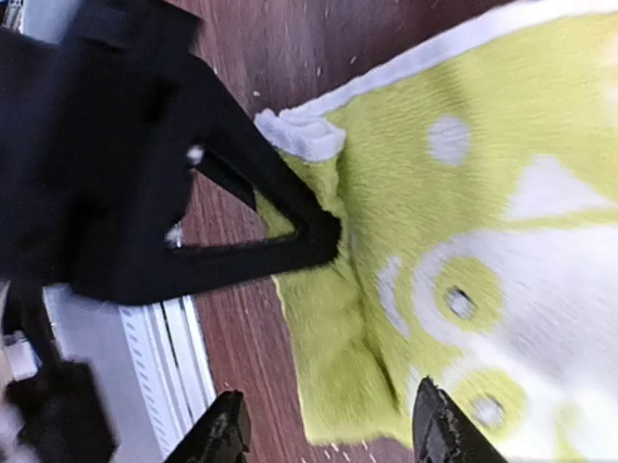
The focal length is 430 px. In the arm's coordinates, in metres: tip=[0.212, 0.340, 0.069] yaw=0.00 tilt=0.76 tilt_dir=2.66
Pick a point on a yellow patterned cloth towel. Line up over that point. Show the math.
Yellow patterned cloth towel: at (517, 174)
Where the gripper would land: (420, 346)
Offset right in the picture: about 0.028 m
Offset up in the picture: about 0.055 m
Picture right, in the arm's axes = (cos(yaw), sin(yaw)) = (cos(0.00), sin(0.00)) = (1.000, 0.000)
Picture up, in the arm's axes = (-sin(yaw), cos(yaw)) = (0.000, 1.000)
Move = offset right * picture right + offset up * picture up = 0.028 * (1.000, 0.000) + 0.055 * (0.000, 1.000) = (0.028, 0.055) m
Goal = tip + move = (0.212, 0.340) + (0.028, 0.055) = (0.240, 0.395) m
Distance to move = sqrt(0.028^2 + 0.055^2) = 0.062 m
Lined up to begin with (within 0.02 m)? 0.062 >= 0.02, so no
